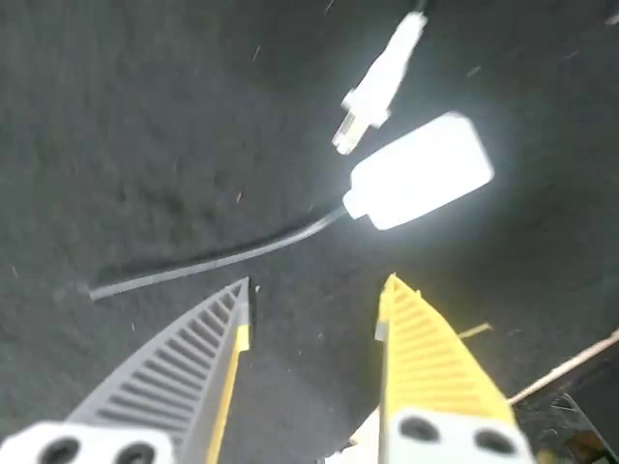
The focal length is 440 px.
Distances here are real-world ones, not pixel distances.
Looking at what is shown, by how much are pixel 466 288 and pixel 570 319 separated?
55mm

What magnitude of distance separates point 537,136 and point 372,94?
0.242 feet

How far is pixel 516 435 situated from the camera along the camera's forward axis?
0.072 meters

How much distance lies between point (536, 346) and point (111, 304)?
216 mm

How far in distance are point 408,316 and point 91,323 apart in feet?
0.585

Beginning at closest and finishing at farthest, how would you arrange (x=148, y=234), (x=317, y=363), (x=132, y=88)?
(x=132, y=88) < (x=148, y=234) < (x=317, y=363)

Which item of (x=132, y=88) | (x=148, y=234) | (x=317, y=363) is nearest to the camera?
(x=132, y=88)

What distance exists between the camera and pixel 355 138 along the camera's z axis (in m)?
0.193

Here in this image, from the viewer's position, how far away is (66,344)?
0.230m

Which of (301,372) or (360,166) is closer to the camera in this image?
(360,166)

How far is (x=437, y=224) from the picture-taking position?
20.5 cm

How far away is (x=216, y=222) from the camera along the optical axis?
0.206 meters

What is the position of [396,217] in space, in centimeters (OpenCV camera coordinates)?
(4.2, -0.4, 19.1)

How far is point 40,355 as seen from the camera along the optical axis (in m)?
0.232

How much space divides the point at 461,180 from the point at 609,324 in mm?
118

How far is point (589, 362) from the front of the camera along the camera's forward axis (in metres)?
0.228

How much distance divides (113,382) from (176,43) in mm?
143

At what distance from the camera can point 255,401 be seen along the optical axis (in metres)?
0.241

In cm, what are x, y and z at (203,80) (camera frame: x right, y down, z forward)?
(-4.0, -6.1, 18.6)

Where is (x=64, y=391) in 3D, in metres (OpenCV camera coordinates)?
(-0.127, 0.090, 0.240)

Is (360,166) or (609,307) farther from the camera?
(609,307)

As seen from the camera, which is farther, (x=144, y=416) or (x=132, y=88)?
(x=132, y=88)

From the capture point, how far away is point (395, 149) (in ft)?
0.607
